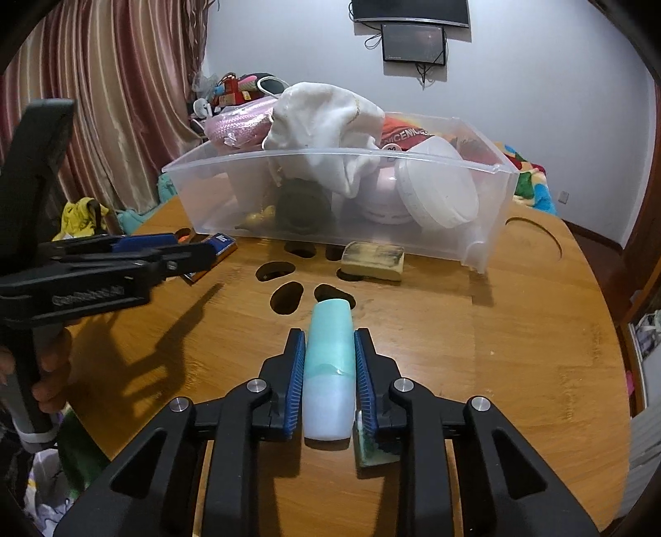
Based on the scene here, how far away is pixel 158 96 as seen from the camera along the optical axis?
46.87 inches

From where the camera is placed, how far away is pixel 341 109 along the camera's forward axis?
154mm

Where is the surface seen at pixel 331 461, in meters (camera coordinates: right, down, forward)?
(0.003, 0.080, 0.088)

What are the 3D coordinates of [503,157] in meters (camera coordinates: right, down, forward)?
(0.107, -0.070, 0.114)

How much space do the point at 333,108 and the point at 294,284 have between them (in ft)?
0.42

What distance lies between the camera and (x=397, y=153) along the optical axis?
0.395ft

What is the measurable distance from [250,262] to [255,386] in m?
0.12

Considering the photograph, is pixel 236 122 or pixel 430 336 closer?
pixel 430 336

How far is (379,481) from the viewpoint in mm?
79

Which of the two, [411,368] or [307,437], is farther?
[411,368]

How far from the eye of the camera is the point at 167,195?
1.52 metres

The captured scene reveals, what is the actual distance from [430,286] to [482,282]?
41mm

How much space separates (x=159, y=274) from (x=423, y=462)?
0.14 m

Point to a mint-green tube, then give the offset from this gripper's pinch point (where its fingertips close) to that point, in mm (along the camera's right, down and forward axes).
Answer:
[330, 355], offset (1, -4, -29)

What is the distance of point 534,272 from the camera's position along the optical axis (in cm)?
15.4

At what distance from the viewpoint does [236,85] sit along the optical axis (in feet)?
4.42

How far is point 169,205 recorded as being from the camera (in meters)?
0.29

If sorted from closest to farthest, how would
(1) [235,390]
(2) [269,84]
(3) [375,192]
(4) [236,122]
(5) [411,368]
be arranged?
1. (1) [235,390]
2. (5) [411,368]
3. (3) [375,192]
4. (4) [236,122]
5. (2) [269,84]

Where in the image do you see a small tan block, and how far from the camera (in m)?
(374,256), 0.160 m

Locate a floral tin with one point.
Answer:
[374,447]
